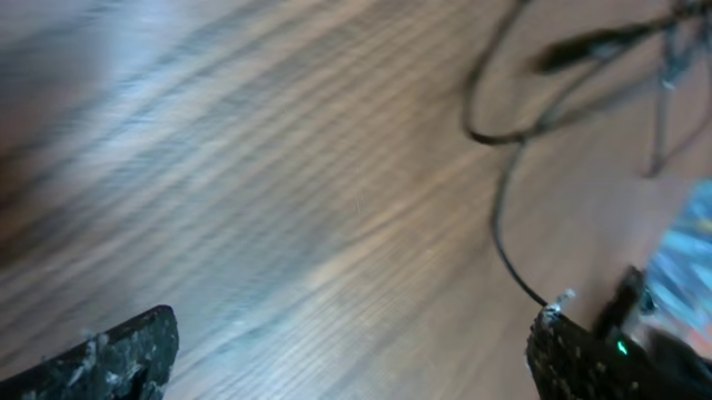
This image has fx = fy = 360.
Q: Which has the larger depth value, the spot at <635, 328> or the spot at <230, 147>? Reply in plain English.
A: The spot at <635, 328> is more distant.
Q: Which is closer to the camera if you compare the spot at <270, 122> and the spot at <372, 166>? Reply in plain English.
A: Should be the spot at <270, 122>.
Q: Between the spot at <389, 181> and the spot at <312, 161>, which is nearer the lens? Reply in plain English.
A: The spot at <312, 161>.
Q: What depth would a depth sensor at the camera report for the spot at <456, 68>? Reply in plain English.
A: About 7.6 in.
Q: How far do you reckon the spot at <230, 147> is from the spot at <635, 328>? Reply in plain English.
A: Roughly 22.8 in in a straight line.
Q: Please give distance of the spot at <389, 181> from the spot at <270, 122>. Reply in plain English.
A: Straight line: 2.8 in.
